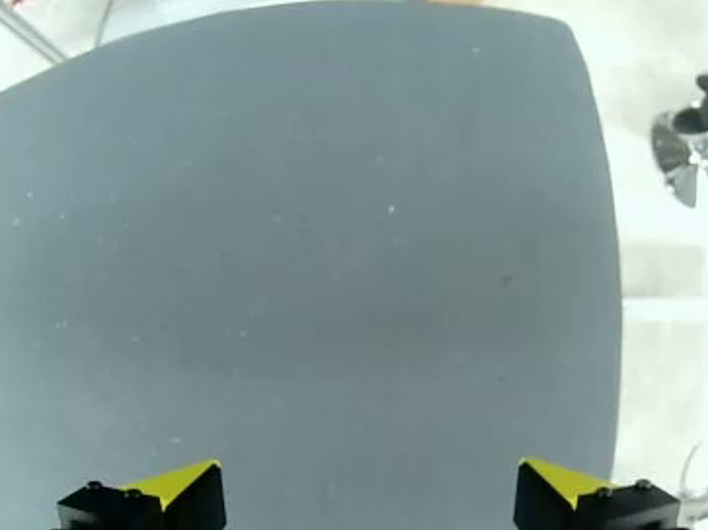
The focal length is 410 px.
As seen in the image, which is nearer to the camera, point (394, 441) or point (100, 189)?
point (394, 441)

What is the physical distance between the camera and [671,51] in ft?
3.834

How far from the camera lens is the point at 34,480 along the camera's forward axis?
321 mm

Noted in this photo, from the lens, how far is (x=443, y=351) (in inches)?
12.73

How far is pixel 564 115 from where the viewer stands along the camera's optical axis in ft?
1.132

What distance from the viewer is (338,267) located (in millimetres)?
334

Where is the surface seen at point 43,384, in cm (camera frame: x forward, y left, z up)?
(33.2, 32.9, -11.4)

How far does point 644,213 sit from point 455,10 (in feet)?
3.489

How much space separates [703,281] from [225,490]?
1.457 m

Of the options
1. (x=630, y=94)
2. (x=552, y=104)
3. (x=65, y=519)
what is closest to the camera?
(x=65, y=519)

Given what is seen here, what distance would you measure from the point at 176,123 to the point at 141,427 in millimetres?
286

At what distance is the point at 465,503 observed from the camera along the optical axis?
307 mm

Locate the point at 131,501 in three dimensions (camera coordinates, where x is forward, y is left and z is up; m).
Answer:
(0.073, 0.052, -0.052)

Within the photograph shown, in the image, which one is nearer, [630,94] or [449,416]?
[449,416]

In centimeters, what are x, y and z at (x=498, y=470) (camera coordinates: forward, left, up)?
(31.0, -12.5, -17.6)

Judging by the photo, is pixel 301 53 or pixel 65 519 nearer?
pixel 65 519

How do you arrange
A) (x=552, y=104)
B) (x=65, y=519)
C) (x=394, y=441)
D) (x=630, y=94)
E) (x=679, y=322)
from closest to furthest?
(x=65, y=519) → (x=394, y=441) → (x=552, y=104) → (x=679, y=322) → (x=630, y=94)

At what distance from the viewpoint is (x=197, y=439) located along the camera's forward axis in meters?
0.321

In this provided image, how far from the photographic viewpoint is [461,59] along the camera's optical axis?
35.3 centimetres

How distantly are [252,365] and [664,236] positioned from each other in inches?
50.92

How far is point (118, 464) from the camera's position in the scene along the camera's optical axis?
0.320 m

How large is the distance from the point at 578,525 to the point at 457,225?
0.289m

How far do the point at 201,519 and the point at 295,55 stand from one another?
1.248ft
